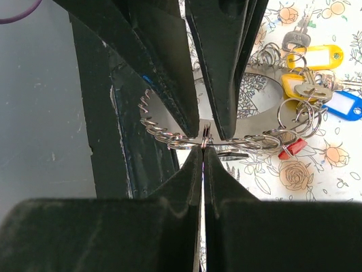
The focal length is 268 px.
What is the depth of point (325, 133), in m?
0.234
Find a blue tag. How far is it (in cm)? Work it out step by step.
Position in the image: (347, 106)
Edge pixels: (340, 118), (351, 94)
Apparent span = √((351 - 340)² + (118 - 94)²) = 26 px
Real span ≈ 2.3 cm
Depth = focal length × real span / apparent span = 268 × 2.3 / 26 = 23.7 cm
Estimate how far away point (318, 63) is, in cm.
24.3
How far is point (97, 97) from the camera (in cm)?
35.4
